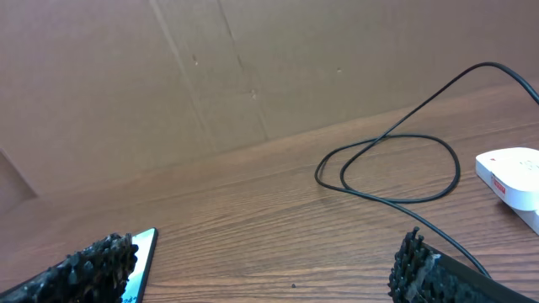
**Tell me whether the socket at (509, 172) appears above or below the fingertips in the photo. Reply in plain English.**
In the photo, the socket at (509, 172) is above the fingertips.

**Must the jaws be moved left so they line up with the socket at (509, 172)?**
No.

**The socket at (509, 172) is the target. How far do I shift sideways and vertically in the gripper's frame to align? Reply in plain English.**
Aligning the claw with the socket at (509, 172) in the gripper's frame takes 24.0 cm to the right and 6.0 cm down.

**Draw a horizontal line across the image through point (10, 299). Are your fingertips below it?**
No.

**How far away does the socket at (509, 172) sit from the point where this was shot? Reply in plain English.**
That's 26.8 cm.

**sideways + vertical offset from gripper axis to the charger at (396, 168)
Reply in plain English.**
Move the gripper 19.0 cm to the right and 12.2 cm down.

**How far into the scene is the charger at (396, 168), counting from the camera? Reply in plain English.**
Estimated at 40.5 cm.

